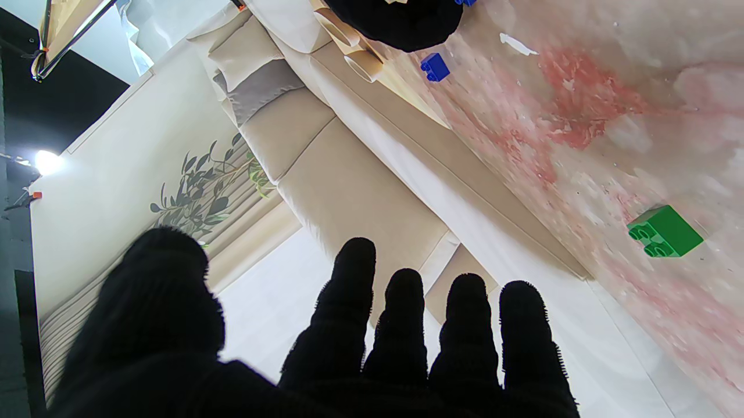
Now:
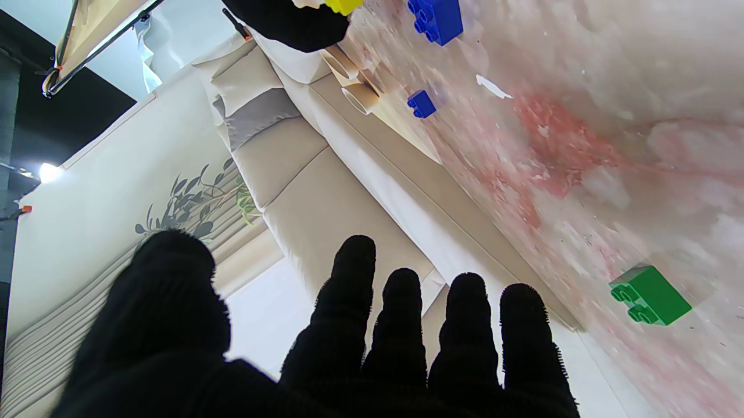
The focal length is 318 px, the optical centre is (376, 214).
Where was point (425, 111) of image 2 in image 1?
[440, 74]
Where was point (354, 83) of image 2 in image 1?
[357, 51]
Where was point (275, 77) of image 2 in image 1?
[275, 48]
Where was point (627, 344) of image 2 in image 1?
[636, 286]
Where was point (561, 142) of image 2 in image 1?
[586, 94]
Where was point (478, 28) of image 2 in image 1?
out of view
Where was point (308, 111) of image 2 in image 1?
[312, 81]
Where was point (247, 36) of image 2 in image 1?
[241, 5]
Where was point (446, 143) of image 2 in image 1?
[459, 106]
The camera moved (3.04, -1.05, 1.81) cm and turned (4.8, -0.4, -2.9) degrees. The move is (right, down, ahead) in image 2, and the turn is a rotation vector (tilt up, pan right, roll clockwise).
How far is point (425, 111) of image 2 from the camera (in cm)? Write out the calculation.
In image 1: (440, 74)
Lens distortion: small
Without the rotation = (440, 74) rotated by (-4.8, 0.4, 2.9) degrees = (446, 108)
Disparity in x = 446 - 425 = 21 px
Pixels from centre = 446 - 376 = 70 px
Depth = (focal length × move right - pixels from centre × move ahead) / disparity = (318 × 3.04 - 70 × 1.81) / 21 = (966.72 - 126.7) / 21 = 840.02 / 21 = 40.0 cm
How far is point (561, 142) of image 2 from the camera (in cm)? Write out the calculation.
In image 1: (586, 94)
Lens distortion: small
Without the rotation = (586, 94) rotated by (-4.8, 0.4, 2.9) degrees = (589, 134)
Disparity in x = 589 - 561 = 28 px
Pixels from centre = 589 - 376 = 213 px
Depth = (focal length × move right - pixels from centre × move ahead) / disparity = (318 × 3.04 - 213 × 1.81) / 28 = (966.72 - 385.53) / 28 = 581.19 / 28 = 20.8 cm
